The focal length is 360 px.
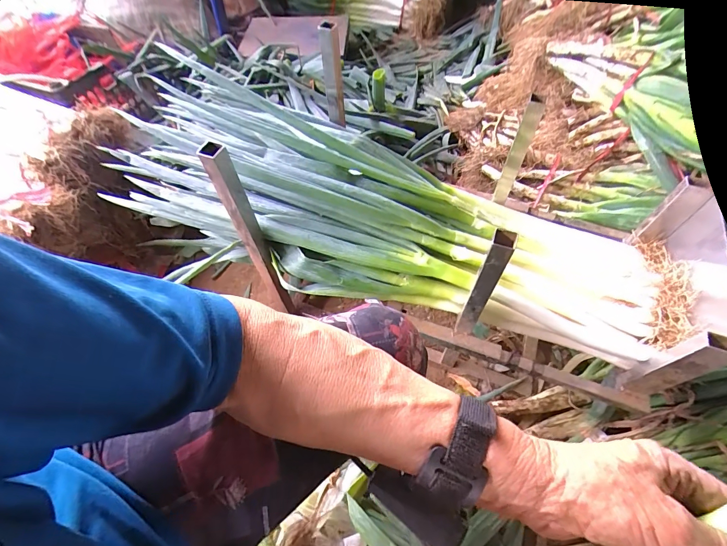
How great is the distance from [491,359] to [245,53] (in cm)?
109.0

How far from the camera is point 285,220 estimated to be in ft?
1.82

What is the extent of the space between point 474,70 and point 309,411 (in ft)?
4.38

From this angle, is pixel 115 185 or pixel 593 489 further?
pixel 115 185

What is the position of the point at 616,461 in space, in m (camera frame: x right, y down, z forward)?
(0.145, 0.108, 0.205)

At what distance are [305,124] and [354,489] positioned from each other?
57.0cm

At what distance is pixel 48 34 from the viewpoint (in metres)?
1.04

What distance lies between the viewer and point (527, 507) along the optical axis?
0.21 meters

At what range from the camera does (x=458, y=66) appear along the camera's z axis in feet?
4.04

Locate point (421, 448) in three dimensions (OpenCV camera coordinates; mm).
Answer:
(36, 107, 219)

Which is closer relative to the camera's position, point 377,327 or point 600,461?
point 600,461

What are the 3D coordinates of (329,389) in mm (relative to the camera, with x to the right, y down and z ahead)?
(-22, 74, 228)

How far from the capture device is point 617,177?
0.80 metres

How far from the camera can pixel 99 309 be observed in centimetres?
17.0

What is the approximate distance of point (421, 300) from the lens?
0.58m

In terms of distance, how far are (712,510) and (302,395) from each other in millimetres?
252

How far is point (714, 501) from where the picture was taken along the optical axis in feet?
0.69

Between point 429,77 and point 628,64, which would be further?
point 429,77

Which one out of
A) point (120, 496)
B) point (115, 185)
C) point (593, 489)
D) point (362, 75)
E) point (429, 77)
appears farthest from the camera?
point (429, 77)

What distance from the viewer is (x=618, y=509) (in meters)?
0.19

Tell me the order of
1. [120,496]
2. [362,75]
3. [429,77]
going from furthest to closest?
[429,77] > [362,75] > [120,496]

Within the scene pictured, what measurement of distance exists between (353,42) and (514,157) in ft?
2.90

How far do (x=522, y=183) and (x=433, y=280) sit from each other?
454mm
